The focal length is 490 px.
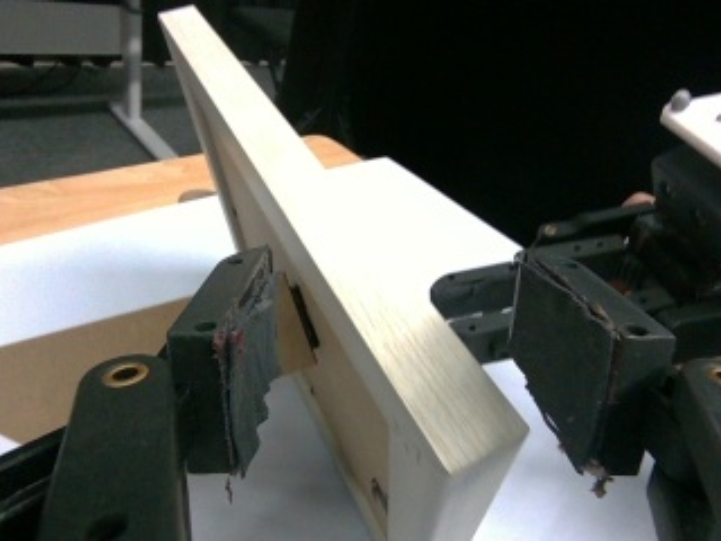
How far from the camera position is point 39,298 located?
312mm

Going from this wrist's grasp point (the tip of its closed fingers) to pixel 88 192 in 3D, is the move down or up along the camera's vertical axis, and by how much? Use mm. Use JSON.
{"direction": "up", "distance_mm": 78}

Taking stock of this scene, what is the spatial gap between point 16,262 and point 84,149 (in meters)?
1.390

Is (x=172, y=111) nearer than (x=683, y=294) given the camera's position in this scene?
No

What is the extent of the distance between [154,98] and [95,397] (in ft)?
6.938

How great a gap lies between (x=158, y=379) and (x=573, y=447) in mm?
69

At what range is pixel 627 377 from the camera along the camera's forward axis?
2.90 inches

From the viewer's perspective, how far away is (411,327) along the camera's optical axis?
0.356 feet

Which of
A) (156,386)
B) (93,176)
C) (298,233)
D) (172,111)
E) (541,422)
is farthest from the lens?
(172,111)

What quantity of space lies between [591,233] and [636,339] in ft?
0.571

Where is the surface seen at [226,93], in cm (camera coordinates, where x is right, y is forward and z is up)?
(-4.9, 17.7, 6.5)

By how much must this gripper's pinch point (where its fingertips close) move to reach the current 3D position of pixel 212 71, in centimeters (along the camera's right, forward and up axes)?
(-6.6, 7.6, 8.5)

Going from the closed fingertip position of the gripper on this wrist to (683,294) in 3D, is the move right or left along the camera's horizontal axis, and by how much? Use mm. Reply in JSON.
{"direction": "right", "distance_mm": 121}

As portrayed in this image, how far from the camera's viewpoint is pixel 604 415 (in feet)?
0.252

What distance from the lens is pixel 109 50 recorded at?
163.1 centimetres

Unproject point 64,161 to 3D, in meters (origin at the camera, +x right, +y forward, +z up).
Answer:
(-0.893, 1.440, 0.330)

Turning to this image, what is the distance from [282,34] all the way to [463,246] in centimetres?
125.4

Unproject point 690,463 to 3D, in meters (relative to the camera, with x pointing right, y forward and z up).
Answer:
(0.044, 0.065, -0.026)

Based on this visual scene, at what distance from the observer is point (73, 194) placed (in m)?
0.429

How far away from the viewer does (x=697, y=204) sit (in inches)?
7.25

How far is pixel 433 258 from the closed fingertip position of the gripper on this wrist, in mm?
376

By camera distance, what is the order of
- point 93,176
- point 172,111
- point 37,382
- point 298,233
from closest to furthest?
point 298,233
point 37,382
point 93,176
point 172,111

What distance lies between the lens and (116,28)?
5.252 feet

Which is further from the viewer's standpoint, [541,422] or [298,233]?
[541,422]

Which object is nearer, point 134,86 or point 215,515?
point 215,515

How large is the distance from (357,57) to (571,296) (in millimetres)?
1487

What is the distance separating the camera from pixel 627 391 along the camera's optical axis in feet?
0.245
